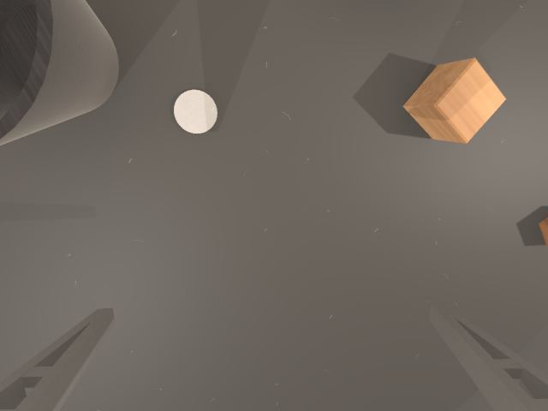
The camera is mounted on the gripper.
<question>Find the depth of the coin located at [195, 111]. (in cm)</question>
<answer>Roughly 16.9 cm.</answer>
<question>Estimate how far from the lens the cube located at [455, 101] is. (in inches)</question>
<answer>Roughly 6.4 in.</answer>
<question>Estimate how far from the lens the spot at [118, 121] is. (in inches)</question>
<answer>Roughly 6.5 in.</answer>
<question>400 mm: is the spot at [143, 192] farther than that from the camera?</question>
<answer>No.</answer>
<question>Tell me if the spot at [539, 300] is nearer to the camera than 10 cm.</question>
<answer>No.</answer>
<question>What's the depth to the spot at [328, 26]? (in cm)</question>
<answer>Roughly 17.1 cm.</answer>
